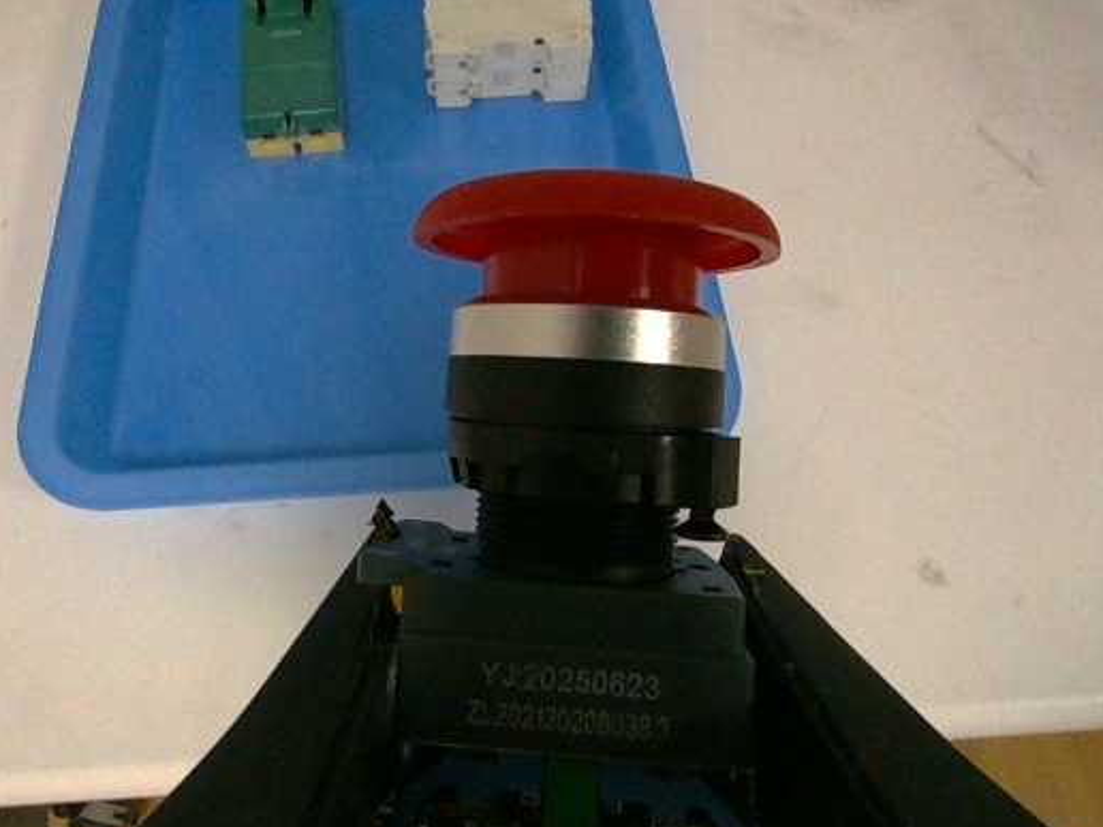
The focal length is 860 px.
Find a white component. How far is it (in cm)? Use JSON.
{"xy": [509, 28], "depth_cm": 38.2}
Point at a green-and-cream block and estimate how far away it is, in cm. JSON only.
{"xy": [285, 28], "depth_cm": 38.9}
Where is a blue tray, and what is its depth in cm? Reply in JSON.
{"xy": [176, 362], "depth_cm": 34.5}
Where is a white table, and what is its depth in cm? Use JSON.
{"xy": [943, 105], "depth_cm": 41.8}
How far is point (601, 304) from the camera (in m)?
0.08
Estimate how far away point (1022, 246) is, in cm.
38.0
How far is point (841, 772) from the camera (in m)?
0.07
